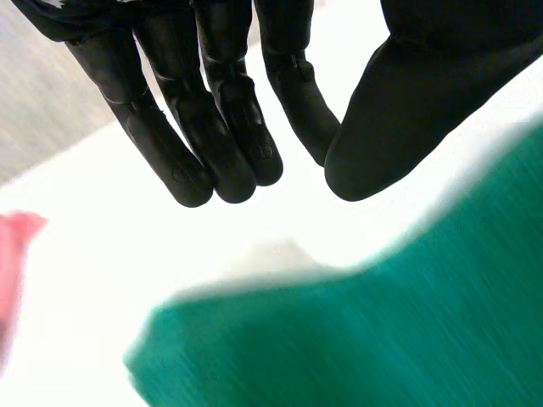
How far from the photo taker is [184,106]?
0.124m

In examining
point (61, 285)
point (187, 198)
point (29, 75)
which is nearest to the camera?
point (187, 198)

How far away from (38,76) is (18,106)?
49 millimetres

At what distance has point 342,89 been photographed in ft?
1.360

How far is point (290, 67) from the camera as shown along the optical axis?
143 mm

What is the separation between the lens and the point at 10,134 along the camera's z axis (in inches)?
18.11

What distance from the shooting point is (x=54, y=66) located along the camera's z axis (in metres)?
0.455

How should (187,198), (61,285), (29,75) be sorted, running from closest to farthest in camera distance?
(187,198) → (61,285) → (29,75)

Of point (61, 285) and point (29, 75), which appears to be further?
point (29, 75)

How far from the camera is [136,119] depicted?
119 millimetres

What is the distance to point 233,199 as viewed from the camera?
12.9 centimetres

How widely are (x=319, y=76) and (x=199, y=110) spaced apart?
381 mm

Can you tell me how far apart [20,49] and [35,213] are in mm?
232

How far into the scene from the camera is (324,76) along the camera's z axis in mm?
457

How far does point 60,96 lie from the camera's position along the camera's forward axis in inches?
18.61

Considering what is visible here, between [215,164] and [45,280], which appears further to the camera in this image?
[45,280]

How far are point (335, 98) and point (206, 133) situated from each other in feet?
1.037

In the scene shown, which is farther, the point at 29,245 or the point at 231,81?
the point at 29,245

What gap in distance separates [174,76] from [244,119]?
1.21 inches

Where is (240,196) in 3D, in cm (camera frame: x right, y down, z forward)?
(-1.2, -0.4, 12.8)

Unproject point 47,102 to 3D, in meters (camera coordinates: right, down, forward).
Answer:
(-0.318, -0.148, 0.467)

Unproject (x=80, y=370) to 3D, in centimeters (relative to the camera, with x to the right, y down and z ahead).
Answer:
(-12.2, 10.5, 21.0)

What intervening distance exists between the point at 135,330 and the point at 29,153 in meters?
0.401
